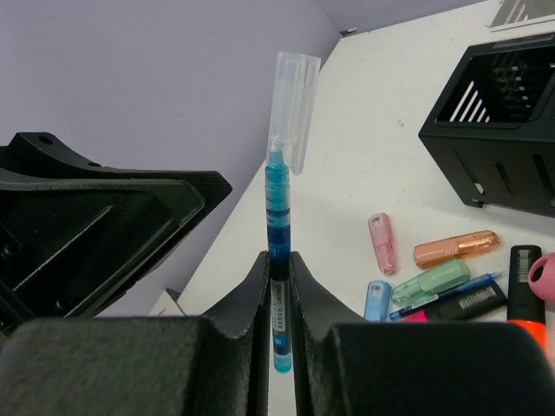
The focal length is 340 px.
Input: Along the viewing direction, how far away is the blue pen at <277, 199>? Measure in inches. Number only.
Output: 5.1
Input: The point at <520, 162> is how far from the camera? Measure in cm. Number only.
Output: 26.4
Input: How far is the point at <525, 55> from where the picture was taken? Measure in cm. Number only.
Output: 28.6
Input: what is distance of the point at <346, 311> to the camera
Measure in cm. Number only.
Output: 8.6
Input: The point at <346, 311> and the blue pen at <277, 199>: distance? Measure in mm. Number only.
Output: 56
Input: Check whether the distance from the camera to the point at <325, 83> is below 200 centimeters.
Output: Yes
